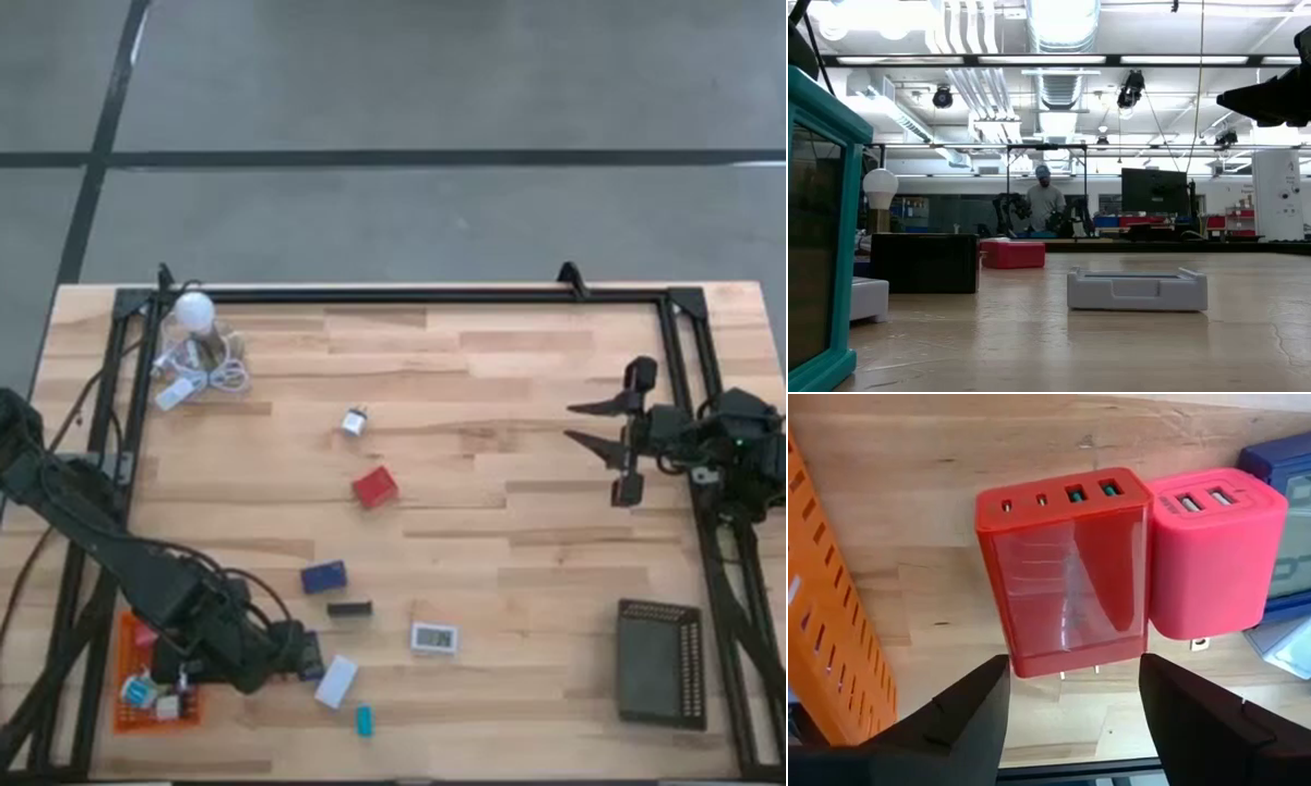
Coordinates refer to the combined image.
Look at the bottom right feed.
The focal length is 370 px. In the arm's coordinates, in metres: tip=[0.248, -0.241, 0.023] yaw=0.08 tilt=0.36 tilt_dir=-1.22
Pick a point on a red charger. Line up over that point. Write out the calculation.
Red charger: pixel (1064, 565)
Going straight down, the gripper lands at: (1075, 653)
Gap right in the image ~ -0.004 m
Gap up in the image ~ 0.030 m
Image right, in the arm's axes = (cos(yaw), sin(yaw)) = (cos(0.08), sin(0.08)) = (0.997, 0.080)
Image up, in the arm's axes = (-sin(yaw), cos(yaw)) = (-0.080, 0.997)
Move = gap right * image right + gap up * image up = -0.004 * (0.997, 0.080) + 0.030 * (-0.080, 0.997) = (-0.006, 0.030) m
New position = tip + move = (0.248, -0.241) + (-0.006, 0.030) = (0.242, -0.211) m
Distance to move = sqrt((-0.006)**2 + 0.030**2) = 0.031 m
Already lined up (within 0.02 m)? 0.031 >= 0.02, so no
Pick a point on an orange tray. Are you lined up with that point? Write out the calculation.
Orange tray: pixel (790, 565)
Going straight down, the gripper lands at: (1075, 653)
Gap right in the image ~ -0.064 m
Gap up in the image ~ 0.041 m
Image right, in the arm's axes = (cos(yaw), sin(yaw)) = (cos(0.08), sin(0.08)) = (0.997, 0.080)
Image up, in the arm's axes = (-sin(yaw), cos(yaw)) = (-0.080, 0.997)
Move = gap right * image right + gap up * image up = -0.064 * (0.997, 0.080) + 0.041 * (-0.080, 0.997) = (-0.067, 0.036) m
New position = tip + move = (0.248, -0.241) + (-0.067, 0.036) = (0.181, -0.205) m
Distance to move = sqrt((-0.067)**2 + 0.036**2) = 0.076 m
Lined up (within 0.02 m)? 0.076 >= 0.02, so no
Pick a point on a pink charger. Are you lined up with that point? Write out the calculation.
Pink charger: pixel (1212, 553)
Going straight down, the gripper lands at: (1075, 653)
Gap right in the image ~ 0.033 m
Gap up in the image ~ 0.034 m
Image right, in the arm's axes = (cos(yaw), sin(yaw)) = (cos(0.08), sin(0.08)) = (0.997, 0.080)
Image up, in the arm's axes = (-sin(yaw), cos(yaw)) = (-0.080, 0.997)
Move = gap right * image right + gap up * image up = 0.033 * (0.997, 0.080) + 0.034 * (-0.080, 0.997) = (0.030, 0.037) m
New position = tip + move = (0.248, -0.241) + (0.030, 0.037) = (0.278, -0.204) m
Distance to move = sqrt(0.030**2 + 0.037**2) = 0.048 m
Lined up (within 0.02 m)? 0.048 >= 0.02, so no
